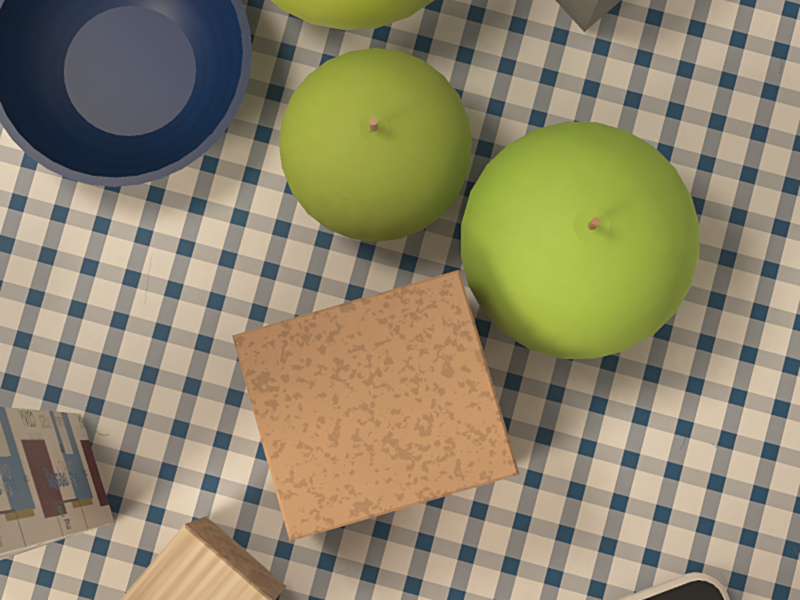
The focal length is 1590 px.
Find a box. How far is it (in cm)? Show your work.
Pixel: (375, 405)
Edges: (261, 438), (489, 372)
Size in the image = √((489 - 261)² + (438 - 372)²) = 237 px
Real size ≈ 7.1 cm
Distance = focal length × real size / size in the image = 1590 × 7.1 / 237 = 47.6 cm
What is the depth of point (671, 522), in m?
0.540
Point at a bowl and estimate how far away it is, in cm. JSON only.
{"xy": [121, 83], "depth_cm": 55.0}
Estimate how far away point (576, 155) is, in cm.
48.6
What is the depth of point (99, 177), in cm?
52.2
